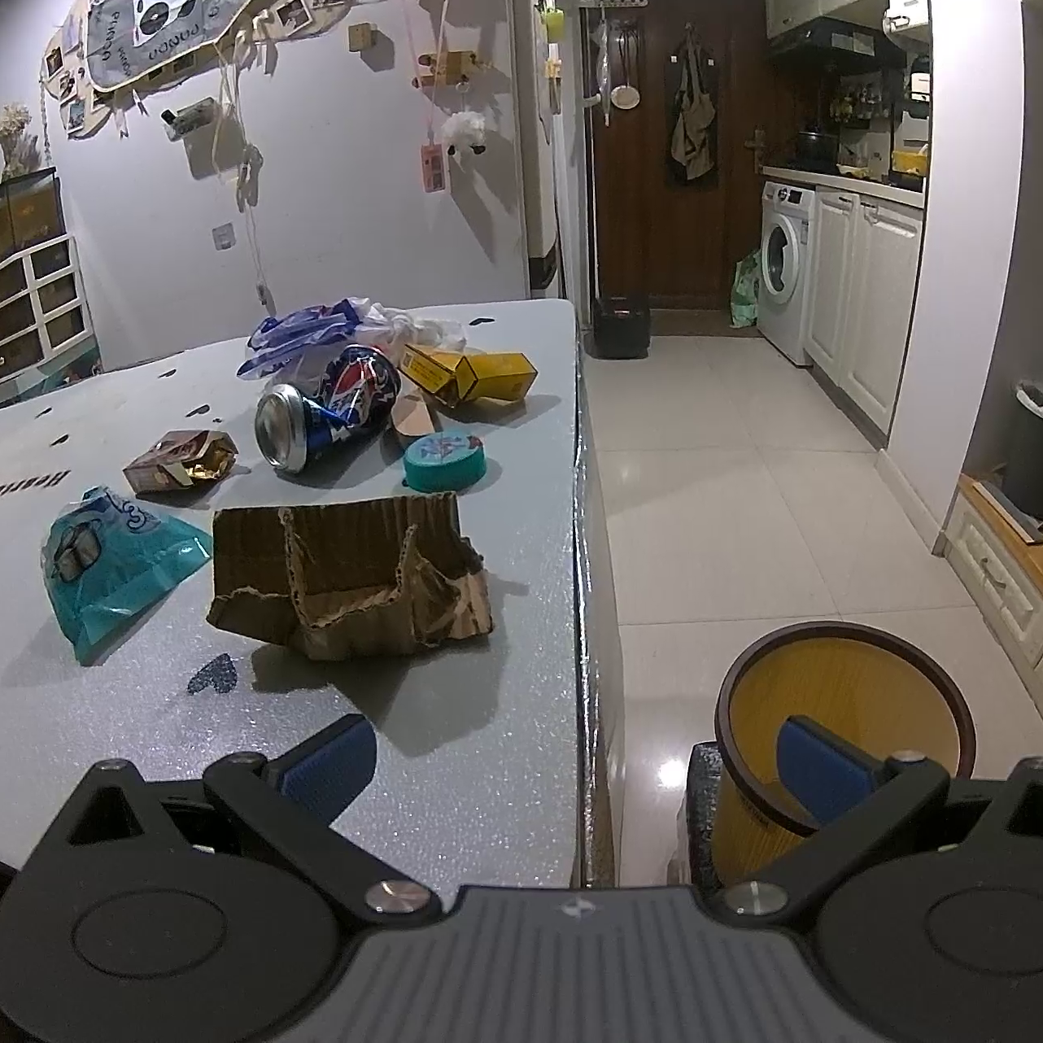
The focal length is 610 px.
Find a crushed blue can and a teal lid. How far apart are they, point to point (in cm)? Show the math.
Crushed blue can: at (326, 409), depth: about 35.1 cm
Teal lid: at (446, 462), depth: about 33.6 cm
Gap across the image: about 9.3 cm
Depth gap = 35.1 - 33.6 = 1.5 cm
Distance = sqrt(gap across the image^2 + depth gap^2) = sqrt(9.3^2 + 1.5^2) = 9.4 cm
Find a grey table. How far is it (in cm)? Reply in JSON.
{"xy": [456, 718], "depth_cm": 21.7}
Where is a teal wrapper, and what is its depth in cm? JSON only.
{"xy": [115, 564], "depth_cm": 25.8}
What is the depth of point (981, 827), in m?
0.066
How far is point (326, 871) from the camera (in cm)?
6.4
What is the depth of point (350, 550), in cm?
26.7
